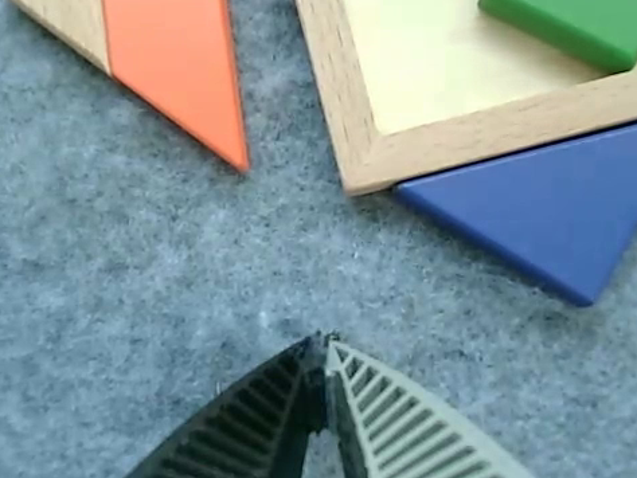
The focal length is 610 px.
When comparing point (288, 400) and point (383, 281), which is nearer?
point (288, 400)

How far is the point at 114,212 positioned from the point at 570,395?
107 mm

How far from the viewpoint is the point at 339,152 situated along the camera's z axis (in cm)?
12.7

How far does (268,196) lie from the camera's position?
0.136m

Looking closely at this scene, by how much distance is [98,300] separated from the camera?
0.137 meters

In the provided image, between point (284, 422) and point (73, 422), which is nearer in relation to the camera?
point (284, 422)

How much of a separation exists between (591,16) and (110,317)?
120 millimetres

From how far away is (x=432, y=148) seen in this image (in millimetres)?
125

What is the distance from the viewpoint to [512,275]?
129 mm

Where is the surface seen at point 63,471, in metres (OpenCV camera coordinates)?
(-0.055, 0.051, 0.135)

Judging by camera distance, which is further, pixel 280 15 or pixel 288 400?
pixel 280 15

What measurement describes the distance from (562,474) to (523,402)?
0.017 meters

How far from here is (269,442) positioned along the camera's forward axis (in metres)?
0.096

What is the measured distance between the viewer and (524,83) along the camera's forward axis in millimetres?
131

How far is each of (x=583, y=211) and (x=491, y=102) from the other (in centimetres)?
3.1

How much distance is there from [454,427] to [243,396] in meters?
0.037

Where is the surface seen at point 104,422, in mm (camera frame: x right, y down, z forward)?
(-47, 40, 135)

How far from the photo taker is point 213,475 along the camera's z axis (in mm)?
89

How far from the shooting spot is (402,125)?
0.133 meters

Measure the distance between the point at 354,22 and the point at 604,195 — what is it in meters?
0.065

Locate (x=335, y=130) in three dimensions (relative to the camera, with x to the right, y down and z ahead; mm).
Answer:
(4, -23, 128)
